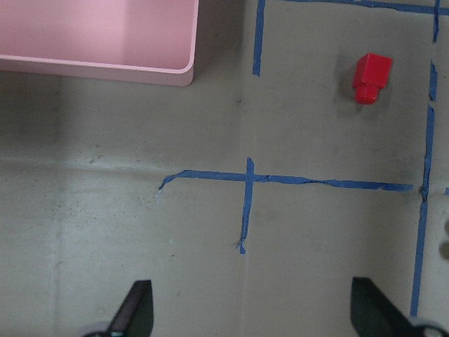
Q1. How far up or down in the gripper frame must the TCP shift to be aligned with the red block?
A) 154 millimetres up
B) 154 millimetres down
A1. A

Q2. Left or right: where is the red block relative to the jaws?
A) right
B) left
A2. A

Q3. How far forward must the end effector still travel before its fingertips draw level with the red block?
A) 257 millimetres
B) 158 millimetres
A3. A

